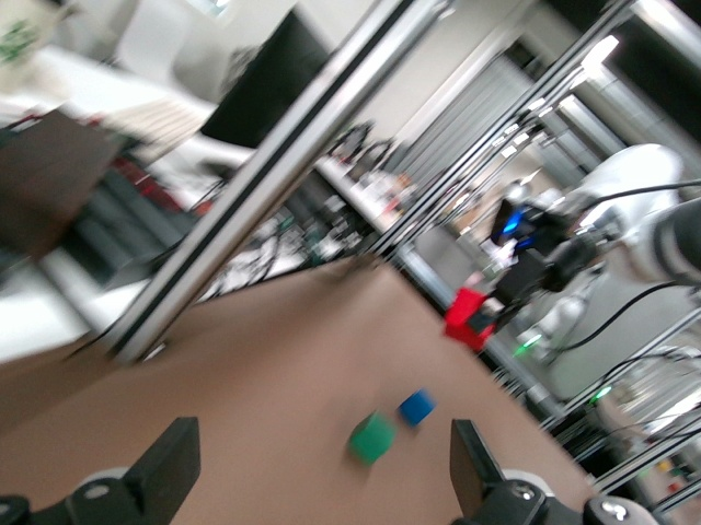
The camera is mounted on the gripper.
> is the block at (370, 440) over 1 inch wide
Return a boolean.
true
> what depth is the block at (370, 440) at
It's roughly 66.4 centimetres from the lens.
